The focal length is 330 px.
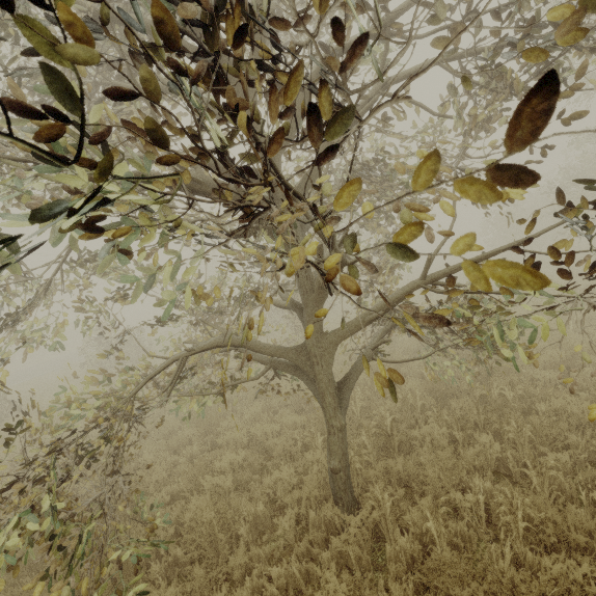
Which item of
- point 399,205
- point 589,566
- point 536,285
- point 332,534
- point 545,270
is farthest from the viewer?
point 545,270

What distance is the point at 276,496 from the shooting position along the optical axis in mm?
5212

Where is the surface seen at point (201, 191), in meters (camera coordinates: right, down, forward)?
(-0.88, -0.97, 3.01)

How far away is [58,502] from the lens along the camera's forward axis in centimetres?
313

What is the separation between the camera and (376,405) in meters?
7.15

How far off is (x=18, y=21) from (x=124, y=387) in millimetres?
4204

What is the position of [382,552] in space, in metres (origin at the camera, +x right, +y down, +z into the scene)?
(1.01, 3.06, 4.03)

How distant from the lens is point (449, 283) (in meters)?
2.03

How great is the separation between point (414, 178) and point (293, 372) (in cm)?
392

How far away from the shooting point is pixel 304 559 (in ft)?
12.6

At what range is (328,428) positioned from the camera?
13.6ft

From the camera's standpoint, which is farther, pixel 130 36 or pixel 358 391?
pixel 358 391

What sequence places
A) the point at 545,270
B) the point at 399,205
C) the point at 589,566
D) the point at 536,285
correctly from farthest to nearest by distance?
the point at 545,270 > the point at 589,566 > the point at 399,205 > the point at 536,285

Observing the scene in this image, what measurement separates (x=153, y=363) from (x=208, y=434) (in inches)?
419

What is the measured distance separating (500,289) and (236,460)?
5.31m

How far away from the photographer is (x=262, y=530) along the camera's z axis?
4775 mm

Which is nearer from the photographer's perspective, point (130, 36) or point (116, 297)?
point (130, 36)

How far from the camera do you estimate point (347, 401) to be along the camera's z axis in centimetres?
432

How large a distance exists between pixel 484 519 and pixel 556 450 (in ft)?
6.23

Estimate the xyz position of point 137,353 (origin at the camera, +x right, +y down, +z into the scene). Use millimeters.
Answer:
(-8759, 3017, 17906)

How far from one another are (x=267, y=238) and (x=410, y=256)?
89.1 inches

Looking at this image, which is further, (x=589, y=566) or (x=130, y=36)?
(x=589, y=566)

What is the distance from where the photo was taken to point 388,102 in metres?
1.31
